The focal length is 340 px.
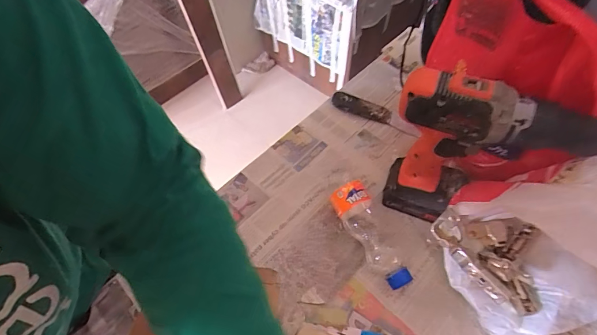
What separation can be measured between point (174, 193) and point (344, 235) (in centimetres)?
29.1

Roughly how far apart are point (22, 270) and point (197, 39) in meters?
1.264

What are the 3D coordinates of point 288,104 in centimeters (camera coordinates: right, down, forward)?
(-4.4, -29.3, 158.8)

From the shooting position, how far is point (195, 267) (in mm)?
240

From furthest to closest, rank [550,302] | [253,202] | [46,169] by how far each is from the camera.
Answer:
[253,202] > [550,302] > [46,169]

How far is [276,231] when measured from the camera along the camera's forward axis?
48.7cm

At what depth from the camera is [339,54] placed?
125.6cm

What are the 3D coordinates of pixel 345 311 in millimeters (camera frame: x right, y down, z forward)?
(59, 182, 431)

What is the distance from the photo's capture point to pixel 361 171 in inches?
20.57

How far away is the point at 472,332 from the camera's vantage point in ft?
1.343

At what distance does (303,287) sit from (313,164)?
18.8 centimetres

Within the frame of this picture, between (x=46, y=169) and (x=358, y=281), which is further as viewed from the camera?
(x=358, y=281)

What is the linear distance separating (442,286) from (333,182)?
197 mm

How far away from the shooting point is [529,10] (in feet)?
0.946

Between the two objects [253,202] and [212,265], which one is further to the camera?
[253,202]

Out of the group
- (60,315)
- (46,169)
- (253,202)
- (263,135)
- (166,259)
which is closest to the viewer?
(46,169)

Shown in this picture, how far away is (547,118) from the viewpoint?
1.015ft

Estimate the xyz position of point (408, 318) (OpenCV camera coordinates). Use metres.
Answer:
(0.137, 0.187, 0.424)

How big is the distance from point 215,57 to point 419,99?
4.096 feet

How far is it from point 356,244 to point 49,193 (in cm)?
37.0

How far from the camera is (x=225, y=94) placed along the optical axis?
1.533 metres

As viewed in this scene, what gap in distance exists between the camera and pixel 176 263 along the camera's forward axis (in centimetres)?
23.8

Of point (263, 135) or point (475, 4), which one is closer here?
point (475, 4)
